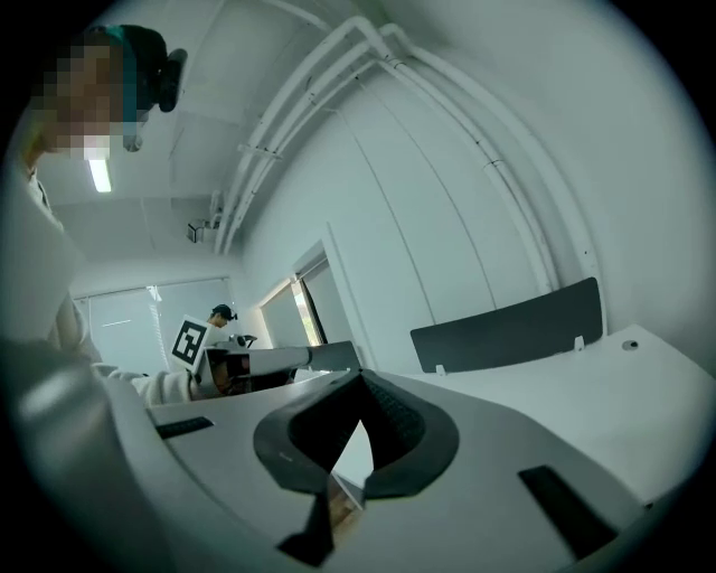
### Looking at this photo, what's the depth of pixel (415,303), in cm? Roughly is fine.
88 cm

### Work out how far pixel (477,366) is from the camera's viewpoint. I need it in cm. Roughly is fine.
60 cm

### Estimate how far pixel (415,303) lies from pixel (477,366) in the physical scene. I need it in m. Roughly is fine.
0.43 m

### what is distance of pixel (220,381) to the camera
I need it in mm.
152 mm

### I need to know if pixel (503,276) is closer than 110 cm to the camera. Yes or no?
yes

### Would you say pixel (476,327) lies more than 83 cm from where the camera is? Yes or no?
no

